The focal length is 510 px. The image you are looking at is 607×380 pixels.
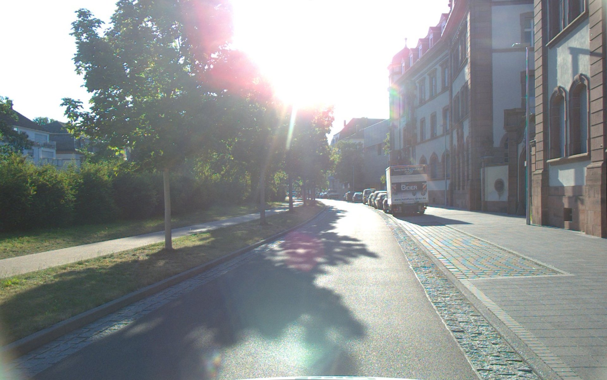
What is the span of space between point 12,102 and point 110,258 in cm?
3595

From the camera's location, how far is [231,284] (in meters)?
8.73

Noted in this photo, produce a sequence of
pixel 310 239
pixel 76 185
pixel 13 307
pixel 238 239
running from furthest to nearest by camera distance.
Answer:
pixel 76 185 → pixel 310 239 → pixel 238 239 → pixel 13 307

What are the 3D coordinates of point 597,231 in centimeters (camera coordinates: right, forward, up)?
(868, 1532, -128)

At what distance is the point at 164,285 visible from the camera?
8462mm

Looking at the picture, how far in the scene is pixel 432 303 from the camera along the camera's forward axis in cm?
700

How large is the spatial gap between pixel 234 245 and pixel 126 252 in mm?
3202

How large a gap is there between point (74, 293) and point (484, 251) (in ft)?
30.5

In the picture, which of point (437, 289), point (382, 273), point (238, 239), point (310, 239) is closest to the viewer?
point (437, 289)

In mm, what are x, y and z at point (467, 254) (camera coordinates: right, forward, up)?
(3773, 12135, -1537)

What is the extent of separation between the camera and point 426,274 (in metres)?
9.61

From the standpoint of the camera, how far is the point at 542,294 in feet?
24.0

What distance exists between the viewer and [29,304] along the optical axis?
6.94 meters

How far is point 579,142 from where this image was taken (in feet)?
57.9

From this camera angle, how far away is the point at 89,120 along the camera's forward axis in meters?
11.1

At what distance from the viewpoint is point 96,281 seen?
28.3ft

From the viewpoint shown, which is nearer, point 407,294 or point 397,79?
point 407,294

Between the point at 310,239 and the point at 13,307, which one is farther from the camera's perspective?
the point at 310,239

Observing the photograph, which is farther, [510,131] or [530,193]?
[510,131]

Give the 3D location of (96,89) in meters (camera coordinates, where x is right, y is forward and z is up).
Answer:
(-4.72, 11.37, 2.07)

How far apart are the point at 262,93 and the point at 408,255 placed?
34.7ft

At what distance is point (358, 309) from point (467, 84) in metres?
34.6

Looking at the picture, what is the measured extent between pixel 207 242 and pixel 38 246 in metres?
4.58
